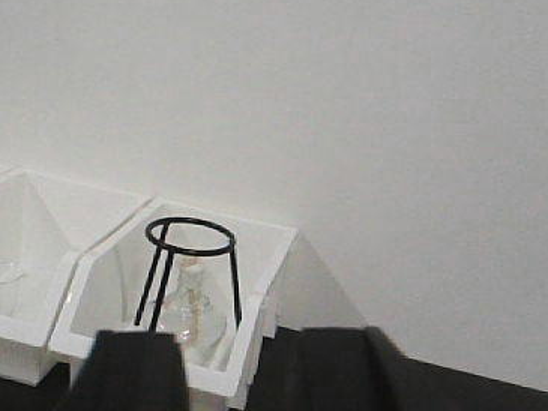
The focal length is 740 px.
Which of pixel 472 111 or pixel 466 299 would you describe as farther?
pixel 466 299

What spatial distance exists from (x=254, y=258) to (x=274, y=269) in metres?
0.109

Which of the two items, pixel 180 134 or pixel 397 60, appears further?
pixel 180 134

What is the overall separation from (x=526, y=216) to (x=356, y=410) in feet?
2.175

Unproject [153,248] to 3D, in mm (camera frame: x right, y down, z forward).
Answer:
(-124, 44, 766)

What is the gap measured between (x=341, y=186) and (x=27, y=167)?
343 millimetres

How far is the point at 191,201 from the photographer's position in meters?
0.780

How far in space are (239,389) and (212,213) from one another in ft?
0.772

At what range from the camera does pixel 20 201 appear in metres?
0.786

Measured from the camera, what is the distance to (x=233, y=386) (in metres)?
0.564

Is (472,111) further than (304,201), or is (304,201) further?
(304,201)

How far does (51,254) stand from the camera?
0.806 meters

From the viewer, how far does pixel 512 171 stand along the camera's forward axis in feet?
2.337

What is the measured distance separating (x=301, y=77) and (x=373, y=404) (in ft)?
2.092

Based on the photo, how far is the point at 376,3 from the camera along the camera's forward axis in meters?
0.690

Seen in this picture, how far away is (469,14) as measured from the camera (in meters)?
0.680

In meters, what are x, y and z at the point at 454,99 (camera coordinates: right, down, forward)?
(0.168, -0.099, 0.703)

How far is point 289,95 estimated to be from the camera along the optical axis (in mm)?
729

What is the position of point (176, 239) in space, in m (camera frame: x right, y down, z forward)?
(-0.092, 0.032, 0.699)

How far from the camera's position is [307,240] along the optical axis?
0.769 meters

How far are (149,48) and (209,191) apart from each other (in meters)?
0.158
